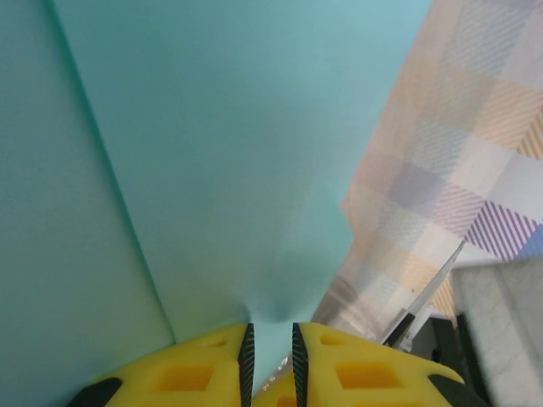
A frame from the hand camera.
Please compare pixel (x=514, y=232) and pixel (x=196, y=161) and say which is nearer to the camera.
A) pixel (x=196, y=161)
B) pixel (x=514, y=232)
Answer:
A
How far from pixel (x=190, y=386) is the paper plane at (x=212, y=125)?
A) 5.1cm
B) 37.5cm
C) 19.3cm
D) 9.9cm
Answer:
A
Looking at this photo, what's the depth of pixel (x=136, y=379)?
A) 21.0cm
B) 6.1cm
C) 11.3cm
Answer:
B
Tell me how far it is between pixel (x=241, y=177) and pixel (x=514, y=232).
A) 63.7cm
B) 13.8cm
C) 29.6cm
D) 137.1cm
Answer:
A
What's the range from the camera to pixel (x=84, y=386)?
A) 5.9cm
B) 0.7cm
C) 1.4cm
D) 2.9cm
Answer:
A
Is it more than 8cm from the camera to the paper plane at (x=212, y=125)?
A) No
B) Yes
Answer:
A
Where along the depth axis is pixel (x=190, y=386), counting from the camera?
A) 6.9cm
B) 4.3cm
Answer:
A
